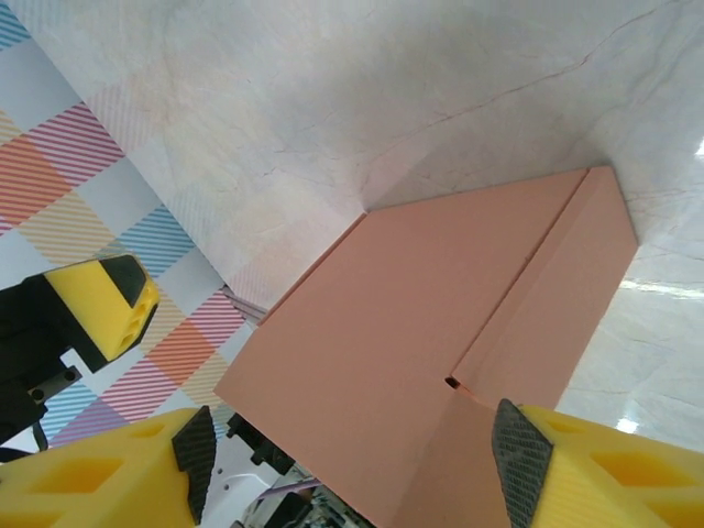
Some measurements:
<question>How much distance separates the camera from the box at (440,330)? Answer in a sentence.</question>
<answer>The range from the camera to the box at (440,330) is 13.9 centimeters.</answer>
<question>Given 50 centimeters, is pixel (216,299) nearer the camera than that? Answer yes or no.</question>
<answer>no</answer>
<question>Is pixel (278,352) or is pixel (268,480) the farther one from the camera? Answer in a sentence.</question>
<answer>Checking pixel (278,352) against pixel (268,480), the farther from the camera turns out to be pixel (268,480).</answer>
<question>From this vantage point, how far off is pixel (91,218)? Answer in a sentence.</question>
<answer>The z-distance from the camera to pixel (91,218) is 61.7 centimeters.</answer>
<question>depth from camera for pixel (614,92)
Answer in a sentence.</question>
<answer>The depth of pixel (614,92) is 13.8 centimeters.</answer>
